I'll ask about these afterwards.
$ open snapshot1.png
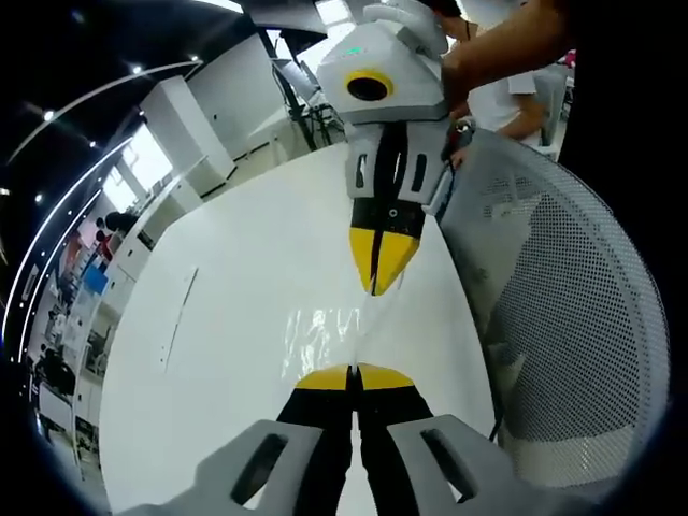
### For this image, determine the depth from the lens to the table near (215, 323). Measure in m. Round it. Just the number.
0.4

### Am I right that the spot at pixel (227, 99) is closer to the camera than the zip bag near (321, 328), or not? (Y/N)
N

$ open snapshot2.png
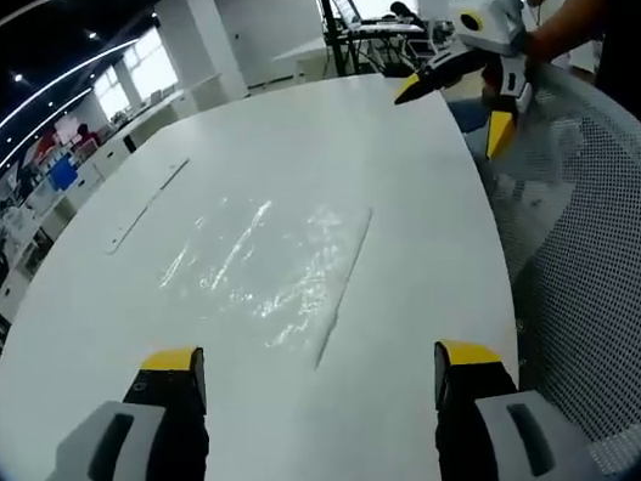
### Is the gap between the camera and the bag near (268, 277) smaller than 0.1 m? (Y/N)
N

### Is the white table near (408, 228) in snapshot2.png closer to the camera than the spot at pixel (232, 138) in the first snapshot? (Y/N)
Y

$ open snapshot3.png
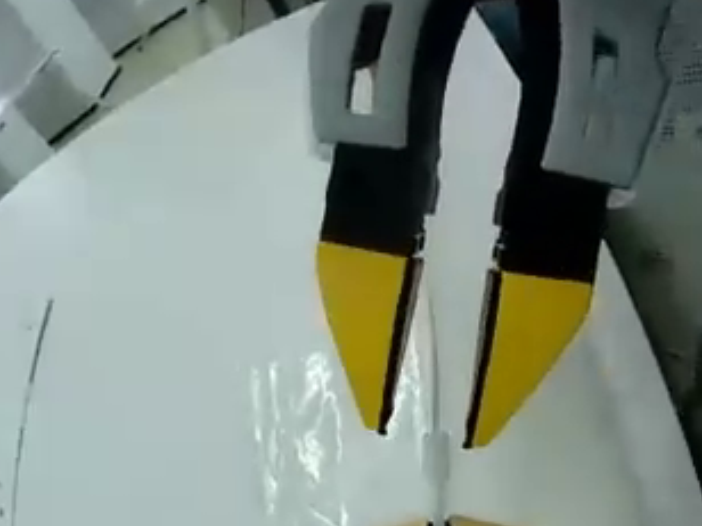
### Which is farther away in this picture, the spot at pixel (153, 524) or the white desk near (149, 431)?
white desk near (149, 431)

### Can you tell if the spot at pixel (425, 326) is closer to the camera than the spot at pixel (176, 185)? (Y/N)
Y

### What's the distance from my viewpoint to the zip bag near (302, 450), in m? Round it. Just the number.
0.3

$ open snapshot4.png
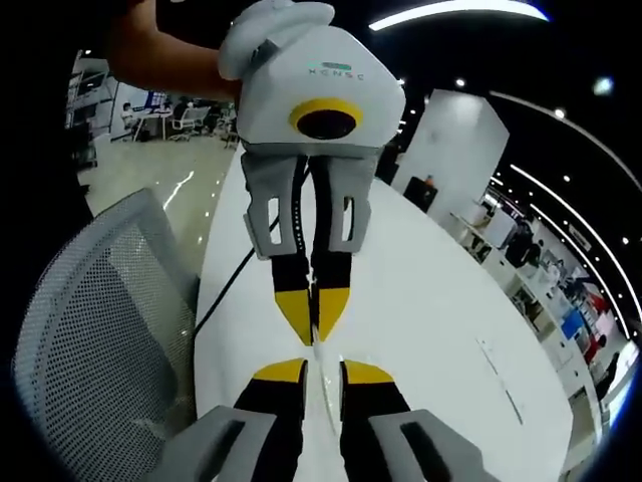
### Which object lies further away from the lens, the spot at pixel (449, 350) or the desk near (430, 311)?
desk near (430, 311)

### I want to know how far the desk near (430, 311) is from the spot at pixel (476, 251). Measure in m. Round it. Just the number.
2.7

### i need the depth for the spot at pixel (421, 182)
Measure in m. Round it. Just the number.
2.3

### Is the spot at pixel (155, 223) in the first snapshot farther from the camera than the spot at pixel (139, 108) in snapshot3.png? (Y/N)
Y

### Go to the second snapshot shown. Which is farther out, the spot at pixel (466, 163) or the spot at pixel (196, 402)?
spot at pixel (466, 163)

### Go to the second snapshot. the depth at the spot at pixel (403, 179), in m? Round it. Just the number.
0.3

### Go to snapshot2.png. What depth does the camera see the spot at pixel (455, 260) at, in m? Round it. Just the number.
0.2

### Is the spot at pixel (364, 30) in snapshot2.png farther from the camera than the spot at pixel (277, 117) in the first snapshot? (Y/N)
N

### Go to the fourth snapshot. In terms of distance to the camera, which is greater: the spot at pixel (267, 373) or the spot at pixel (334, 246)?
spot at pixel (334, 246)

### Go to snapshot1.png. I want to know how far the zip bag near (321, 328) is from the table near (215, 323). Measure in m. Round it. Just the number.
0.2

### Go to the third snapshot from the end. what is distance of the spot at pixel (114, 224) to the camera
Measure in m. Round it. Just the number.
0.4

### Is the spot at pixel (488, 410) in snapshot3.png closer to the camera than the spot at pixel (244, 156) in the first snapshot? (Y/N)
Y

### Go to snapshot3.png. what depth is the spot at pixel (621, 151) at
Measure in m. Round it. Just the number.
0.1

